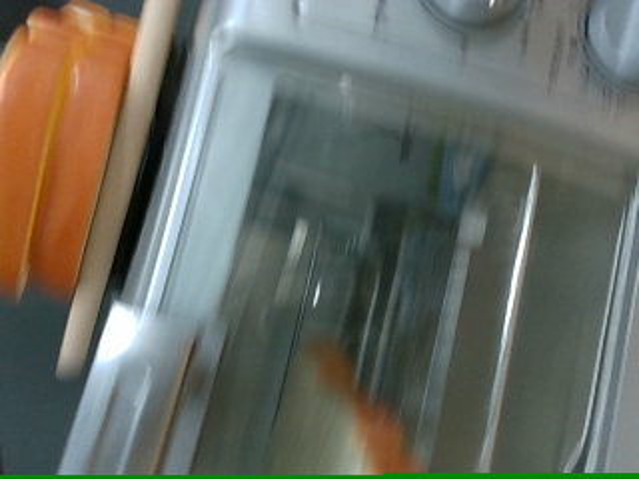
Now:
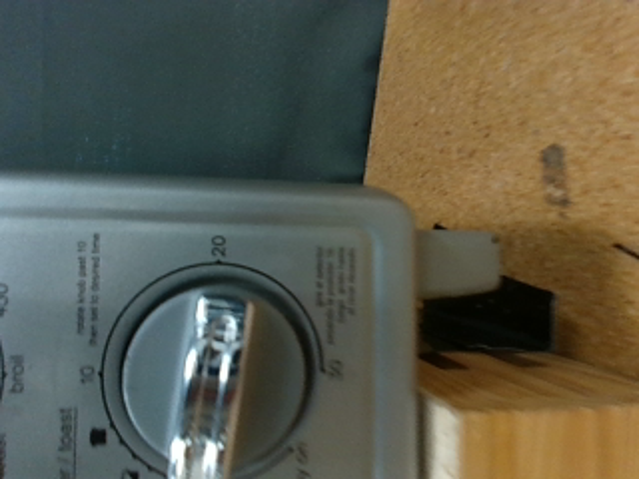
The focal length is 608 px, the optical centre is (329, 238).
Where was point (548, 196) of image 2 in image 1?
out of view
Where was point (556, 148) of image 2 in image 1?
out of view
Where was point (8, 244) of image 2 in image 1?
out of view
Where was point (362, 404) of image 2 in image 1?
out of view
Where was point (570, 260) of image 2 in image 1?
out of view
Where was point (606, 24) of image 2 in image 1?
out of view
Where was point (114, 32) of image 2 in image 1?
out of view
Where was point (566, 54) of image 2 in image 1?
out of view
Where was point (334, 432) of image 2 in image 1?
out of view
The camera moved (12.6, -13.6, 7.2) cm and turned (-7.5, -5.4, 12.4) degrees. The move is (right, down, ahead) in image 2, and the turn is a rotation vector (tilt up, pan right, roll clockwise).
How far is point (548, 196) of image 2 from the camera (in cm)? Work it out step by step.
Match in image 1: out of view, so can't triangulate
Depth by eye ≈ 20.7 cm
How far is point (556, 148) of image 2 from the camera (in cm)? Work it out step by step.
Match in image 1: out of view, so can't triangulate
Depth by eye ≈ 20.4 cm
